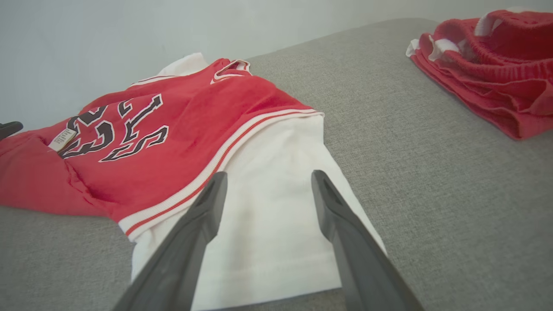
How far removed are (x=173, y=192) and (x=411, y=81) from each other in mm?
226

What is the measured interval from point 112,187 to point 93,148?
3.49 inches

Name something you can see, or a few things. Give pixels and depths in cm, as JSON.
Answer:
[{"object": "crumpled garment", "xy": [488, 56], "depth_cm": 15.5}]

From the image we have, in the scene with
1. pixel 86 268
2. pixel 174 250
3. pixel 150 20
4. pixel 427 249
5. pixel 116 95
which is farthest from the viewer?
pixel 150 20

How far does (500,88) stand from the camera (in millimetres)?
136

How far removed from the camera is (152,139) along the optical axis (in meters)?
0.198

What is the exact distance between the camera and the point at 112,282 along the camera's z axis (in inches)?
4.90

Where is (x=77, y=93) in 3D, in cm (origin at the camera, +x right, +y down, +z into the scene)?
(-51.3, -20.0, 52.1)

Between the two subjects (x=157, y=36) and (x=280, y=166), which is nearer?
(x=280, y=166)

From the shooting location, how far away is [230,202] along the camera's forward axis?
139mm

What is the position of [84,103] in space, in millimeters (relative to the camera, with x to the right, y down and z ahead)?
(-510, -179, 538)

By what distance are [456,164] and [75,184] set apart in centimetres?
28.5

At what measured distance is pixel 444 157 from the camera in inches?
5.29

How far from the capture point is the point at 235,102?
17.4 cm

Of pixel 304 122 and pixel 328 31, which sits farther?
pixel 328 31

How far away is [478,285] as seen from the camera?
9.1 cm

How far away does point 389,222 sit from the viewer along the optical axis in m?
0.116

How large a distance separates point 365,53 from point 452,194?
0.677 feet
